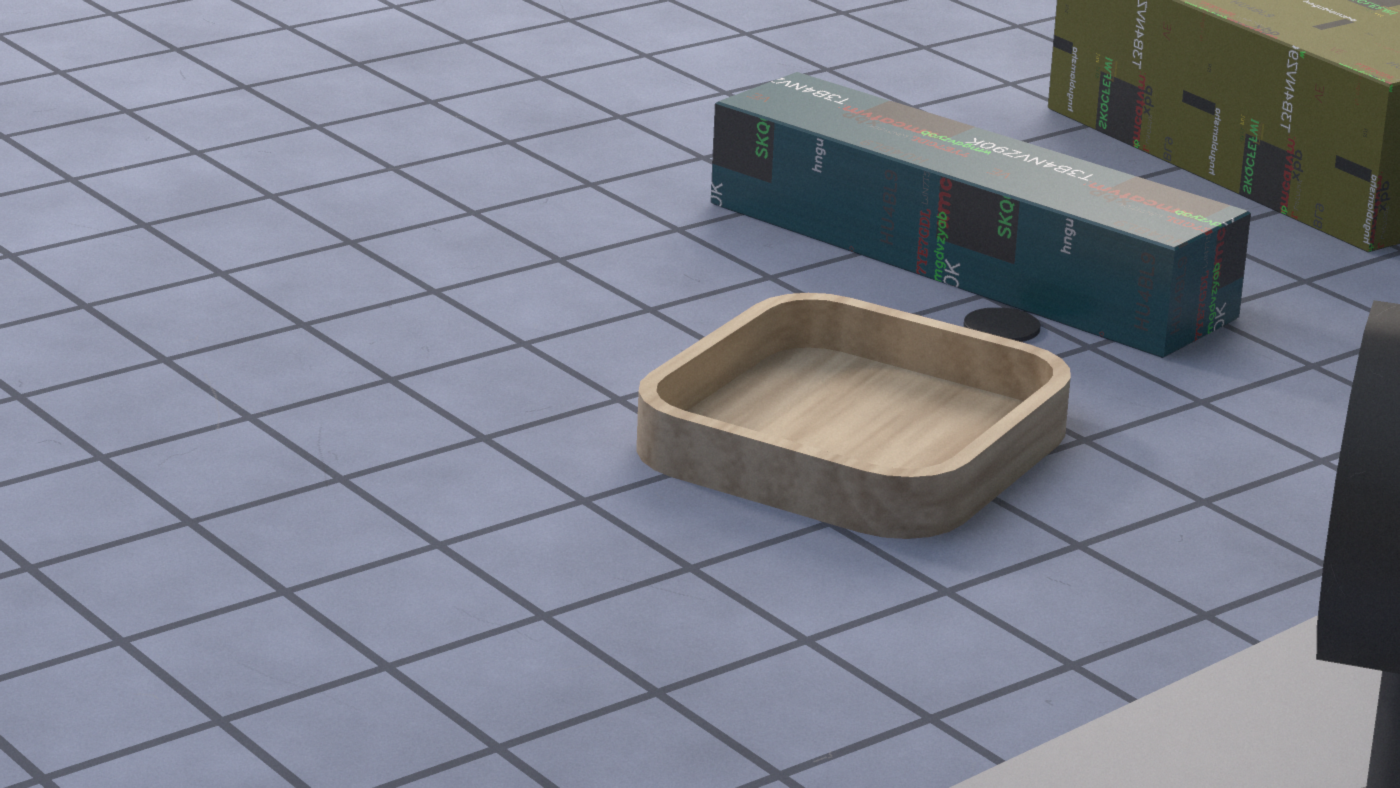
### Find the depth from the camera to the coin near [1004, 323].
About 44.0 inches.

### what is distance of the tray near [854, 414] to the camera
Close to 41.2 inches.

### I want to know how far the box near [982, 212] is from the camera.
44.5 inches or so.

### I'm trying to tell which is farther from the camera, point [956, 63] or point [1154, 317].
Point [956, 63] is the farther one.

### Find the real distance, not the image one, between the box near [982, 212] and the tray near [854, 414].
Estimated: 4.5 inches.

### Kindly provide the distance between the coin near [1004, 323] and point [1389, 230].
My estimate is 6.3 inches.

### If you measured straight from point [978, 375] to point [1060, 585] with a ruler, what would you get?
Looks like 4.9 inches.

